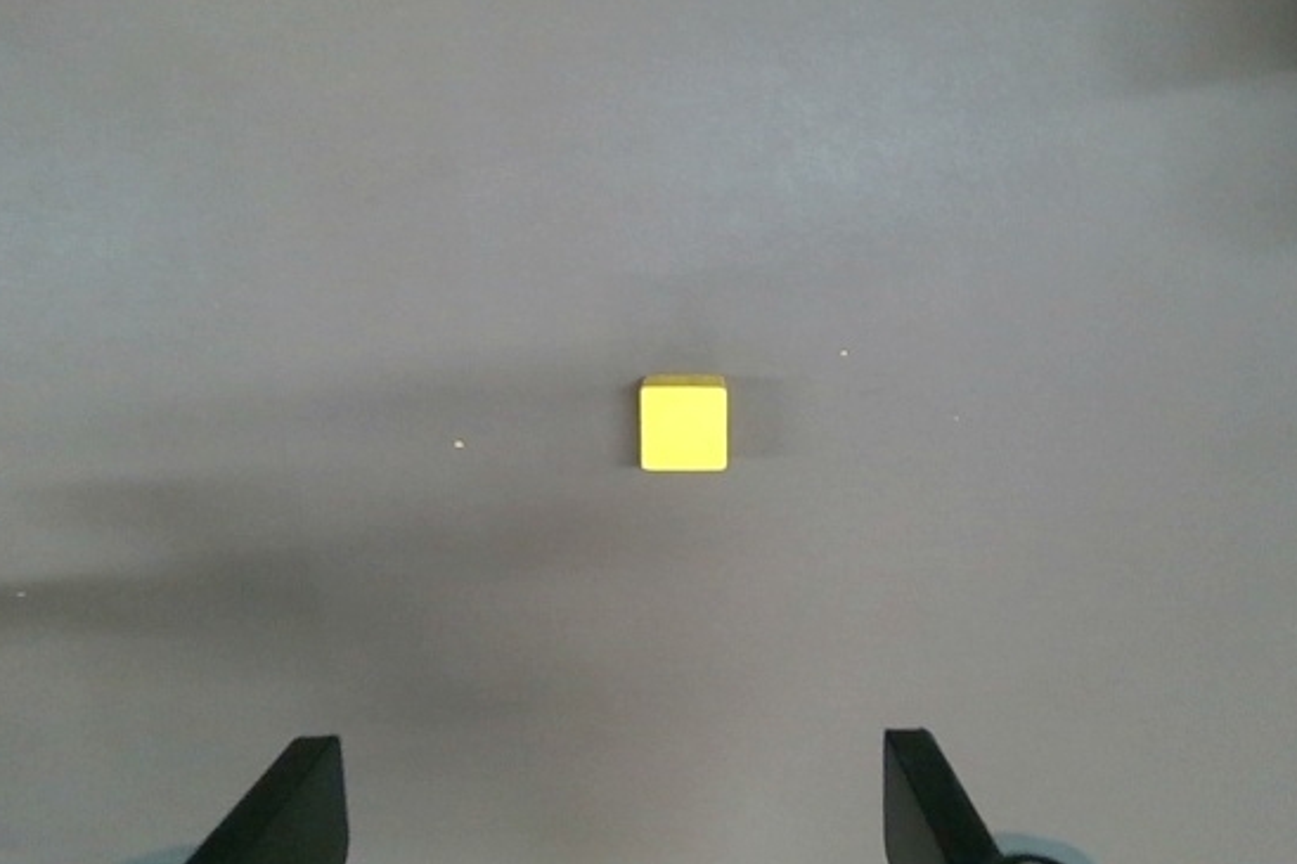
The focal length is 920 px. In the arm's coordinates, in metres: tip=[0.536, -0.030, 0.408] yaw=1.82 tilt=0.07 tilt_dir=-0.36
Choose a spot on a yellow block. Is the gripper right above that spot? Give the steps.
Yellow block: pixel (682, 410)
Spot straight below the gripper: (676, 408)
Offset right in the image ~ 0.004 m
Offset up in the image ~ -0.001 m
Image right, in the arm's axes = (cos(yaw), sin(yaw)) = (cos(1.82), sin(1.82)) = (-0.247, 0.969)
Image up, in the arm's axes = (-sin(yaw), cos(yaw)) = (-0.969, -0.247)
Move = offset right * image right + offset up * image up = 0.004 * (-0.247, 0.969) + (-0.001) * (-0.969, -0.247) = (0.000, 0.004) m
Goal = tip + move = (0.536, -0.030) + (0.000, 0.004) = (0.536, -0.026) m
Length of the move = sqrt(0.000**2 + 0.004**2) = 0.004 m
Lined up (within 0.02 m)? 0.004 < 0.02, so yes
